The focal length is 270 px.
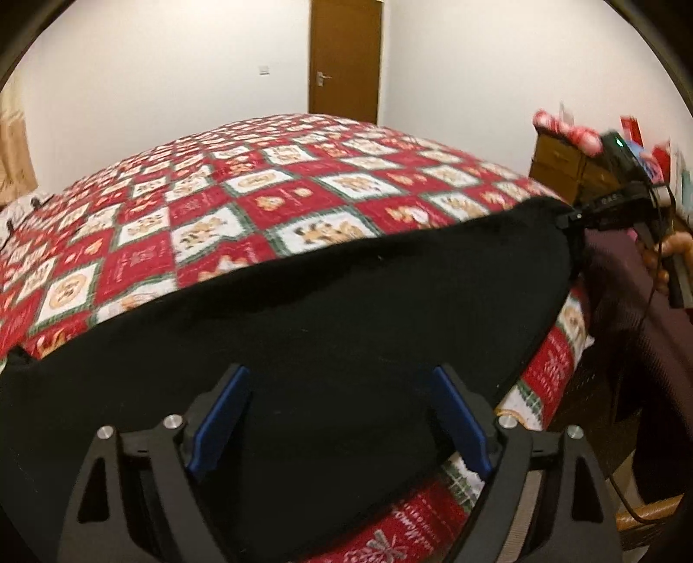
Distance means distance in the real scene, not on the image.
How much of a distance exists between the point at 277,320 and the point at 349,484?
0.308 ft

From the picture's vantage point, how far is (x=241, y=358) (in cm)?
12.7

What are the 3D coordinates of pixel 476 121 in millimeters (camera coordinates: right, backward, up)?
(1112, -1585, 1405)

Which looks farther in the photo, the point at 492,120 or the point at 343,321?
the point at 492,120

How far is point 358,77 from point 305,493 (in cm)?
311.5

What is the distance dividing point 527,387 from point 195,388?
0.683 ft

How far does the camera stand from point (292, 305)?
153 millimetres

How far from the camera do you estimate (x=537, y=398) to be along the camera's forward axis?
0.14m

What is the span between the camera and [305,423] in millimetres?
108

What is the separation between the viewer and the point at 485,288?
17.4cm

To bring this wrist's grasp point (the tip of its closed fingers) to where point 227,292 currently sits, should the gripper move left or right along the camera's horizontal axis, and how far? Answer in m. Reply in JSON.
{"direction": "left", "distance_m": 0.065}

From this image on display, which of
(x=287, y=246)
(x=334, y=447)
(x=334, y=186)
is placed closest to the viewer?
(x=334, y=447)

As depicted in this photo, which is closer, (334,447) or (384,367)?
(334,447)

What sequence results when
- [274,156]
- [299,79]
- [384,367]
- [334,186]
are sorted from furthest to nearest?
1. [299,79]
2. [274,156]
3. [334,186]
4. [384,367]

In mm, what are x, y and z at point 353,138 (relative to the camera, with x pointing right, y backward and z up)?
(38, -596, 405)

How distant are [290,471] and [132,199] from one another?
0.51 meters

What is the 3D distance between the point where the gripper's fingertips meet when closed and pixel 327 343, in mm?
14

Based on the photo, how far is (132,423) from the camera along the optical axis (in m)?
0.09

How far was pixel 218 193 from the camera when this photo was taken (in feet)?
1.02

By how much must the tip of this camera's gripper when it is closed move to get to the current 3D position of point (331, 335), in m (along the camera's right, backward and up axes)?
(-0.004, -0.011, 0.013)

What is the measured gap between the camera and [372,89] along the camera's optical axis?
7.390 feet

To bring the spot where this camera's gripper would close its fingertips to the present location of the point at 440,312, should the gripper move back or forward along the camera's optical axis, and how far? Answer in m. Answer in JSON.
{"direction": "forward", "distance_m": 0.026}

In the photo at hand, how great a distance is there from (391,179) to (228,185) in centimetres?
23.2

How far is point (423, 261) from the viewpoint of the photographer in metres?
0.19

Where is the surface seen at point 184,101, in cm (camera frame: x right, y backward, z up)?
(-125.1, -143.5, 157.9)

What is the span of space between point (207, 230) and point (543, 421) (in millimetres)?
336
